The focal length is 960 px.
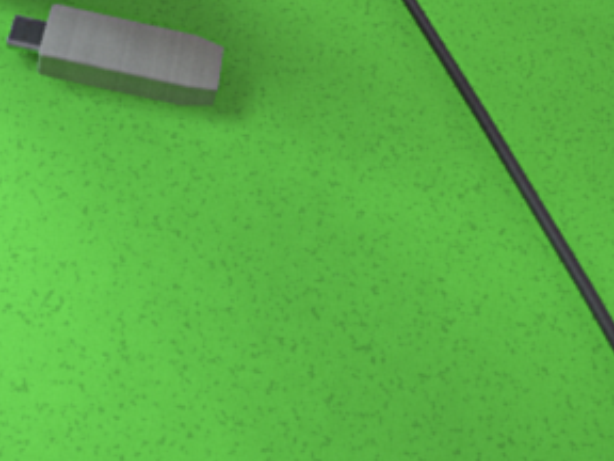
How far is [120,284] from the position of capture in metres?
0.172

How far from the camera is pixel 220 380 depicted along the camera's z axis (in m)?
0.170

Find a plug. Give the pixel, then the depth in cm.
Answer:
(120, 56), 18.6 cm

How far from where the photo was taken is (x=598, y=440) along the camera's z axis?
0.610 feet

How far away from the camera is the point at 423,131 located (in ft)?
0.685

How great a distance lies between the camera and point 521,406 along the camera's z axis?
0.184 meters
